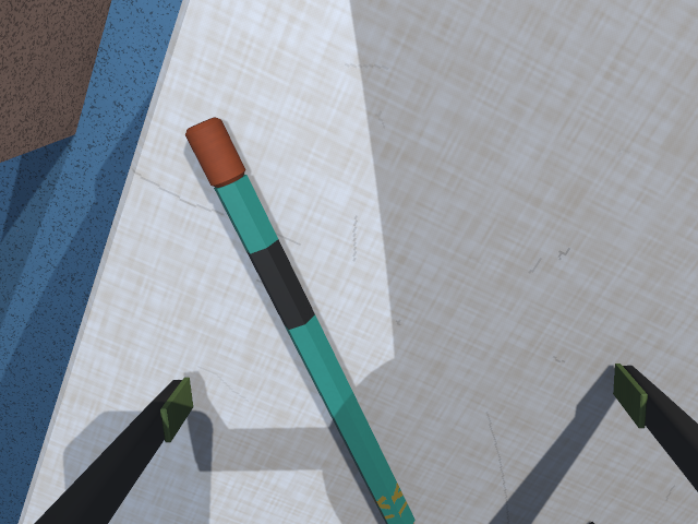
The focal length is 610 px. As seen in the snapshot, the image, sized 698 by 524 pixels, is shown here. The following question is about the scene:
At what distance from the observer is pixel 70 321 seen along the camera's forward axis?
3.597ft

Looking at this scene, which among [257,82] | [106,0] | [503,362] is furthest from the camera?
[106,0]

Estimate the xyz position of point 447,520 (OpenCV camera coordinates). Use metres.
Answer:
(0.028, 0.074, 0.173)

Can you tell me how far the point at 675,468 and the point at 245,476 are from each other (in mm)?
118

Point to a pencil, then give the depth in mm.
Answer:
(296, 312), 142 mm

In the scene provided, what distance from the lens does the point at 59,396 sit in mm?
170

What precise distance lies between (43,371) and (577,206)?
3.930ft

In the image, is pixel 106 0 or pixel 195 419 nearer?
pixel 195 419

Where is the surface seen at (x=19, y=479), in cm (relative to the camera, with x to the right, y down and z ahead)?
(-65.6, 43.4, 125.2)

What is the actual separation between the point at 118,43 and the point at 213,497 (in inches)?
34.38

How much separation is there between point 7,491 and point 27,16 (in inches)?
38.70

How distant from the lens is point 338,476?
0.559ft

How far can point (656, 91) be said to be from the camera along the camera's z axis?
0.12 m

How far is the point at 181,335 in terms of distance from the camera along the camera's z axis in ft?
0.52

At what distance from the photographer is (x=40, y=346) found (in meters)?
1.12

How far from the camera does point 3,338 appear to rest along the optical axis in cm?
112.3

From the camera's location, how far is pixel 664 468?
16.0 cm
